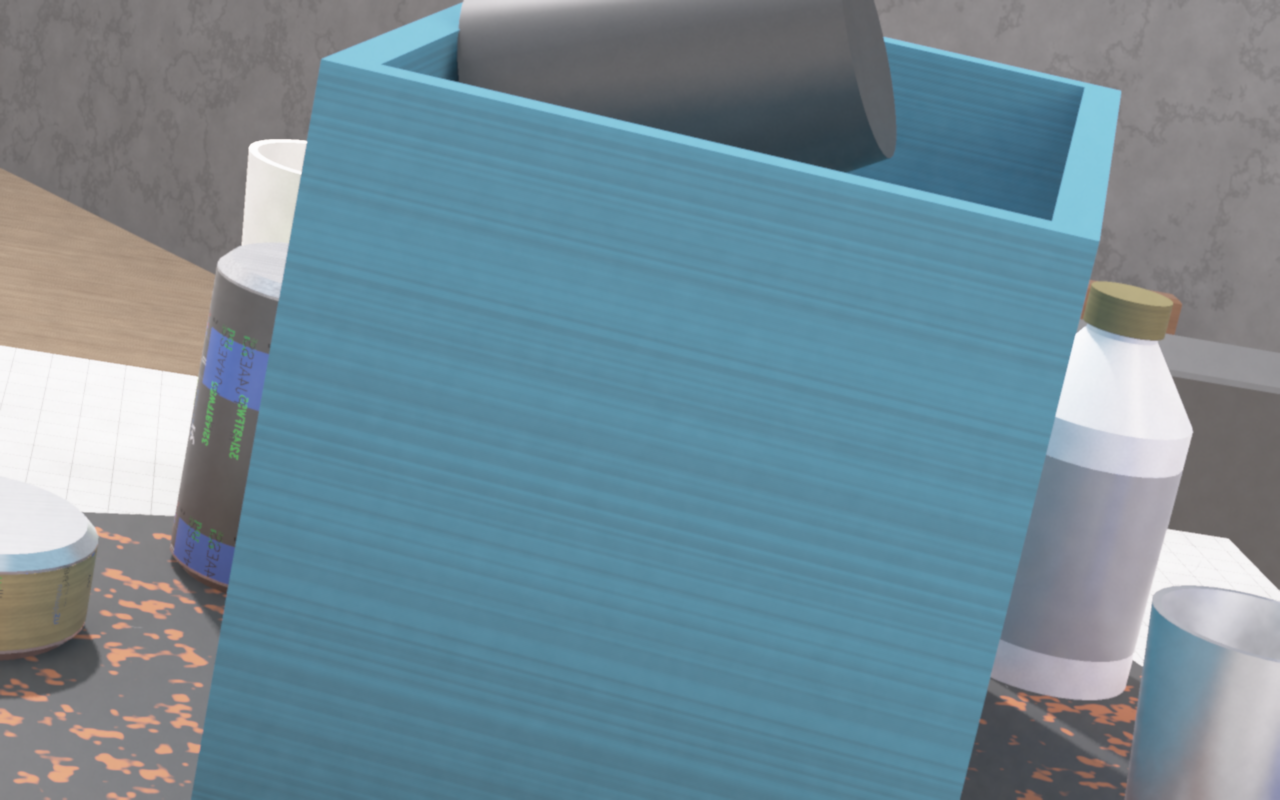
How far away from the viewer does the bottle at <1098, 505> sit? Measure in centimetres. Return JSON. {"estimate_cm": 104.2}
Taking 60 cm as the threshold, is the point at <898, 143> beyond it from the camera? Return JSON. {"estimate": true}
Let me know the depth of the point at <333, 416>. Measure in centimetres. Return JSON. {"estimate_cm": 76.0}
